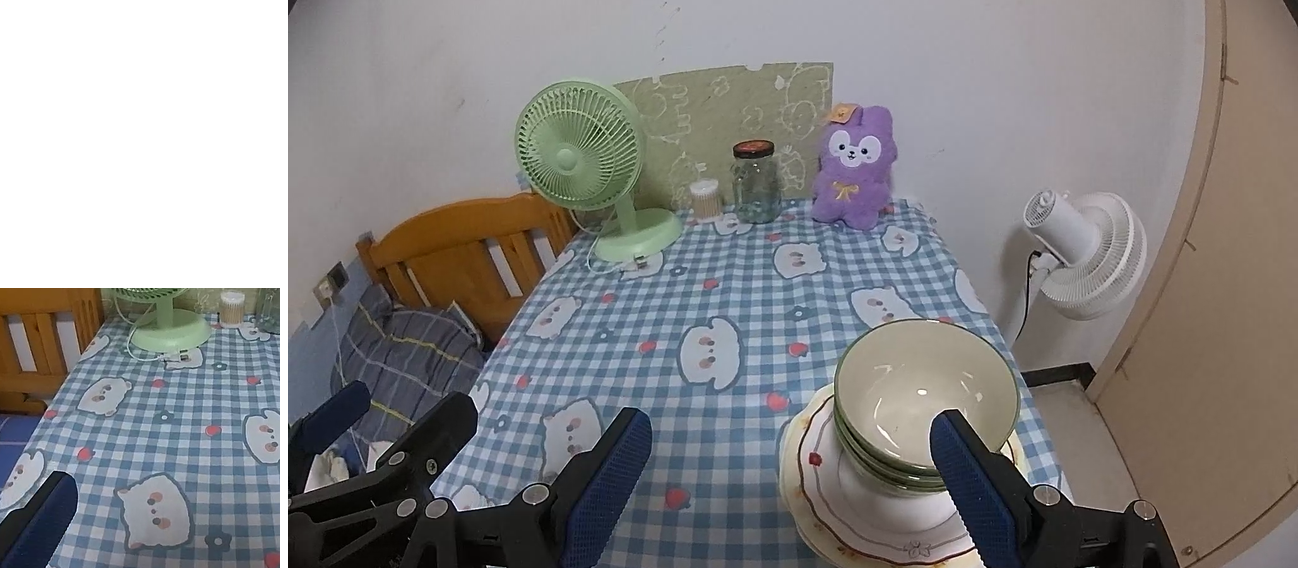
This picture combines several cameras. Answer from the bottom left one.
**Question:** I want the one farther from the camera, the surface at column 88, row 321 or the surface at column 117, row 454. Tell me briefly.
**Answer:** Farther: the surface at column 88, row 321

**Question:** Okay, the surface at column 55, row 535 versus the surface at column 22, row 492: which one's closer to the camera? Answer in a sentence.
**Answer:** I'd say the surface at column 55, row 535.

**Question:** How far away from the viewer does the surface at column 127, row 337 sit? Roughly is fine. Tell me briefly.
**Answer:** 673 mm or so.

